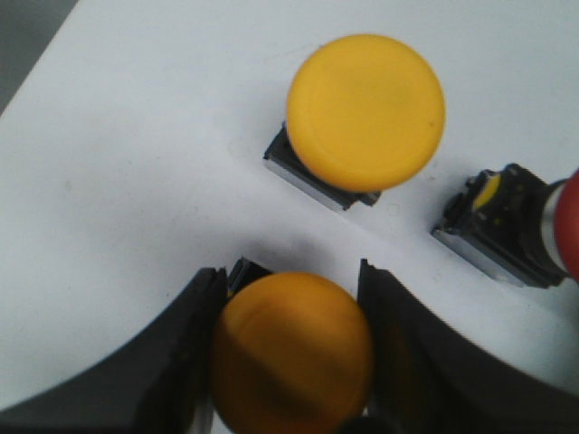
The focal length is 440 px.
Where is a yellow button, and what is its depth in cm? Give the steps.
Position in the image: (366, 99)
Opposite edges: (287, 113), (444, 113)
Size in pixels = 444 - 287 = 157 px
Actual size: about 3.8 cm
Depth = focal length * actual size / size in pixels = 440 * 3.8 / 157 = 10.6 cm
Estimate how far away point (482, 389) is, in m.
0.07
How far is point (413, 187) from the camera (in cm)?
18.5
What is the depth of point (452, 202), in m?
0.18
